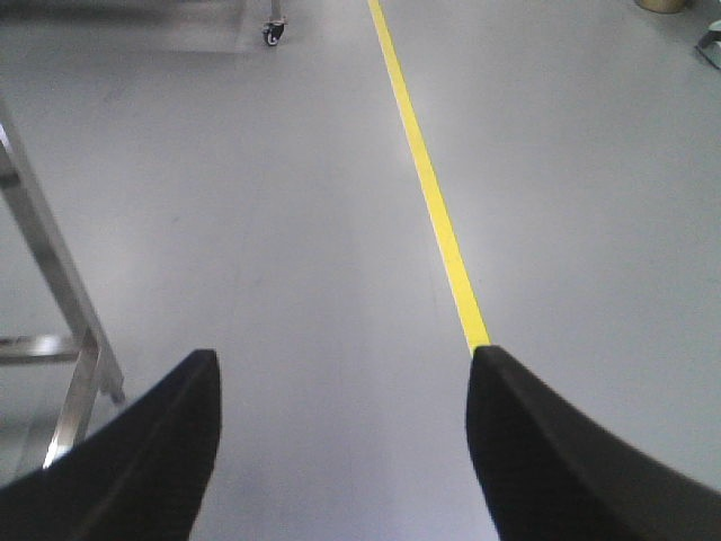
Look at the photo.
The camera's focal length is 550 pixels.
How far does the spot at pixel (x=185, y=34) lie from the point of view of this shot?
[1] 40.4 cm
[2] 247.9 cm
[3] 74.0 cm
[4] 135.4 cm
[2] 247.9 cm
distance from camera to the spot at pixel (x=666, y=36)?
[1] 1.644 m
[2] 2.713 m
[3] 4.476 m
[2] 2.713 m
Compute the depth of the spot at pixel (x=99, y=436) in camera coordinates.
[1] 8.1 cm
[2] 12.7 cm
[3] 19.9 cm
[1] 8.1 cm
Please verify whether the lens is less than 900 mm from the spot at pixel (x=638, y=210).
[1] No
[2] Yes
[1] No
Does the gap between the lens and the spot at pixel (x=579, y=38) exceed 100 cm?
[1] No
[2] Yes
[2] Yes
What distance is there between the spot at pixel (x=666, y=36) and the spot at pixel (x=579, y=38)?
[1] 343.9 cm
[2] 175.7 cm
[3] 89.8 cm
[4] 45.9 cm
[4] 45.9 cm
